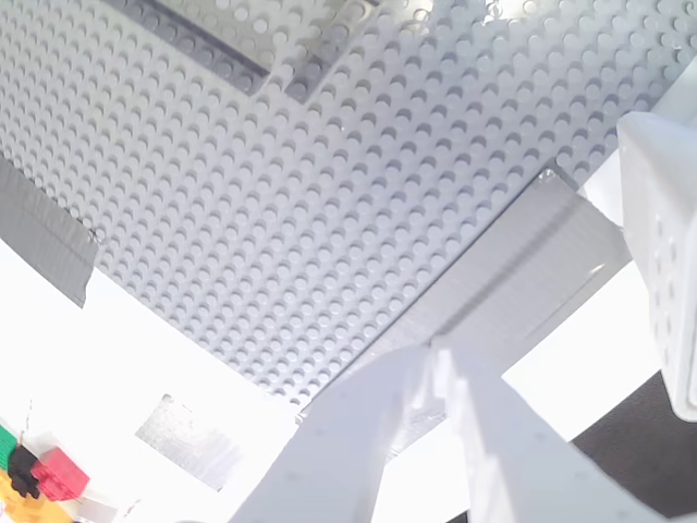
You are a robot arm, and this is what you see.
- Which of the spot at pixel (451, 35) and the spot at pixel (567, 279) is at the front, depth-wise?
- The spot at pixel (451, 35)
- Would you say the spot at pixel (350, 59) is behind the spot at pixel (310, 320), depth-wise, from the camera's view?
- No
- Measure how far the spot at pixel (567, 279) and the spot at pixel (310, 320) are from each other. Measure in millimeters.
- Approximately 99 millimeters
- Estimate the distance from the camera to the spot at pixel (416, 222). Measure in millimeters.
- Approximately 204 millimeters
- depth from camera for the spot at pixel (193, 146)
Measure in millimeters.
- Approximately 205 millimeters
